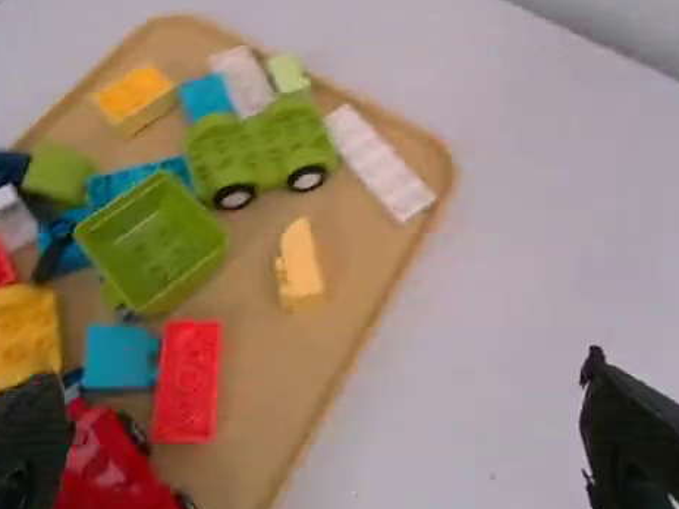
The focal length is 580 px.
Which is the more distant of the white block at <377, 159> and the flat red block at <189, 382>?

the white block

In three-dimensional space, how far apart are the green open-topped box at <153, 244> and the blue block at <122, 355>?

7 cm

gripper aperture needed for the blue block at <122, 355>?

4 cm

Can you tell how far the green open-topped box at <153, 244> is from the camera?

34 cm

